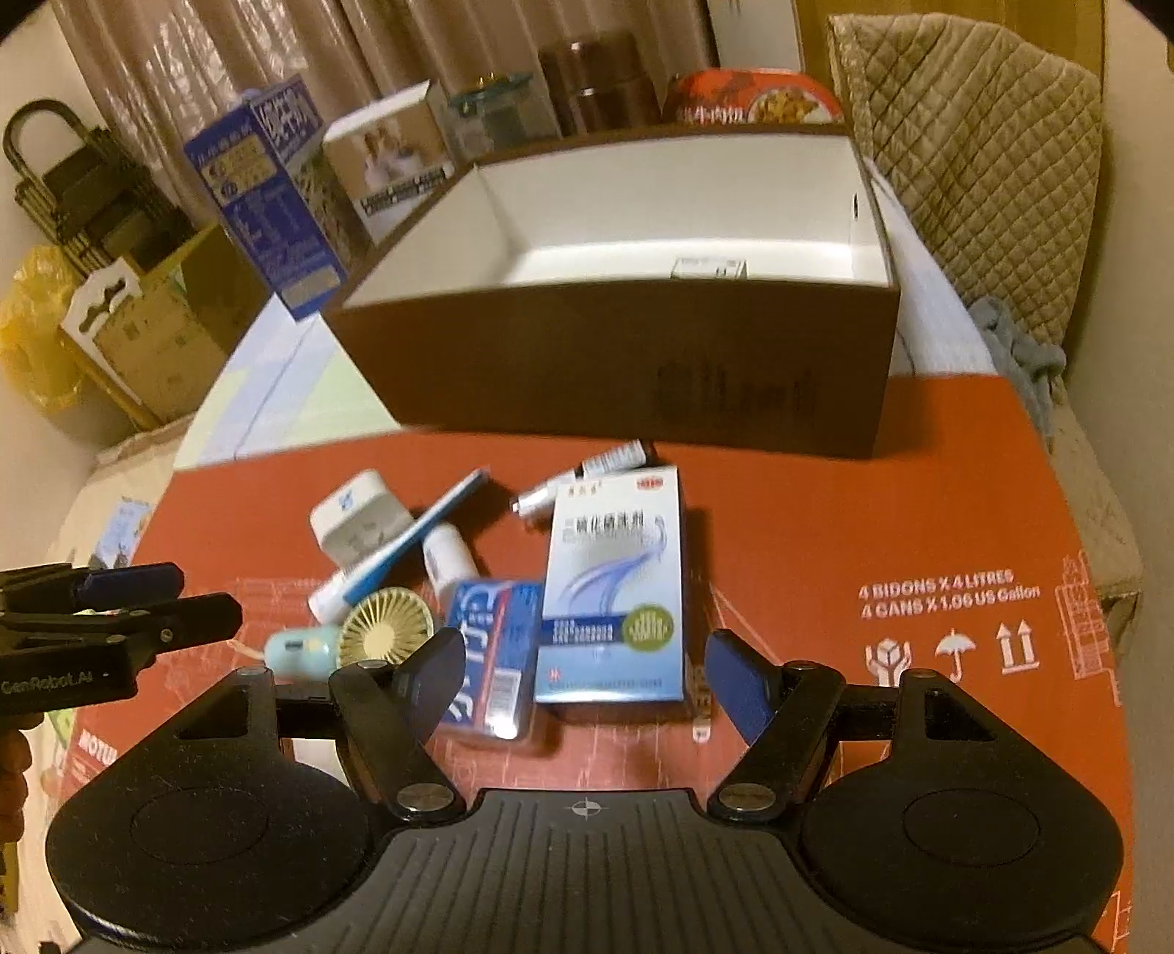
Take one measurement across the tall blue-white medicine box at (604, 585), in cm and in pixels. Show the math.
Real span ≈ 6.4 cm
Edge pixels: (544, 586), (685, 584)
Span in the image = √((685 − 544)² + (586 − 584)²) = 141 px
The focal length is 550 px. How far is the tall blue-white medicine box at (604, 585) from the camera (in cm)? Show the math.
Distance = focal length × real span ÷ span in the image = 550 × 6.4 ÷ 141 = 25.0 cm
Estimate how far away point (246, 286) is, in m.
1.106
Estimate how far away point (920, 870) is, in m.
0.040
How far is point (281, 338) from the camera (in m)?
0.571
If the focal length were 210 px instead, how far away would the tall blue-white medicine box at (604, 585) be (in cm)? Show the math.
Distance = focal length × real span ÷ span in the image = 210 × 6.4 ÷ 141 = 9.5 cm
